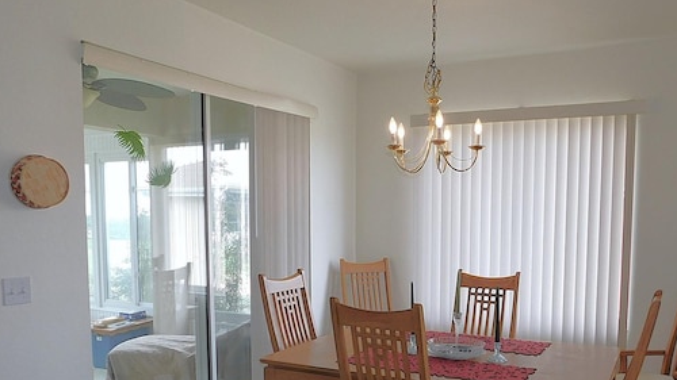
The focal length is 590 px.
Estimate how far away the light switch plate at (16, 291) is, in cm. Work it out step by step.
Opposite edges: (1, 291), (31, 291)
Real span ≈ 12.5 cm
Span in pixels = 31 - 1 = 30 px
Distance = focal length * real span / span in pixels = 590 * 12.5 / 30 = 245.8 cm
